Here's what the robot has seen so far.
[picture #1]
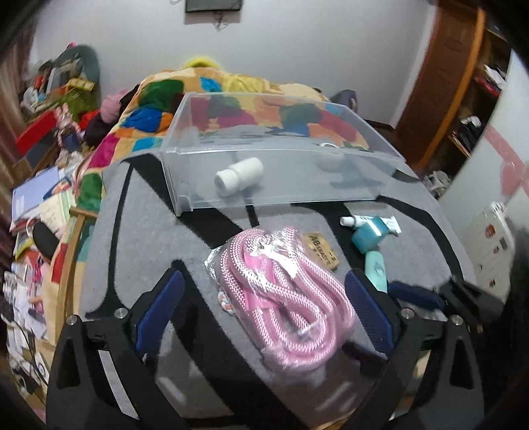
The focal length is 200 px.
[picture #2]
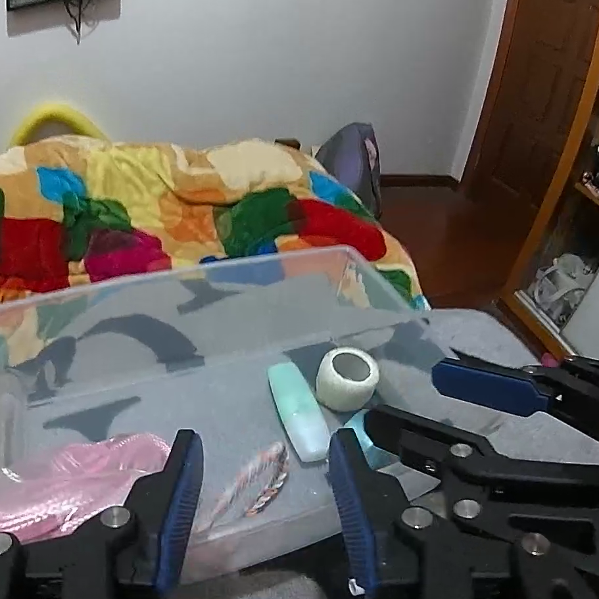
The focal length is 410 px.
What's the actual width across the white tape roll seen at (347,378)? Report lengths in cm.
3.7 centimeters
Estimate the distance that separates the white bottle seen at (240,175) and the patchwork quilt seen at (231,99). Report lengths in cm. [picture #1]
15.0 centimeters or so.
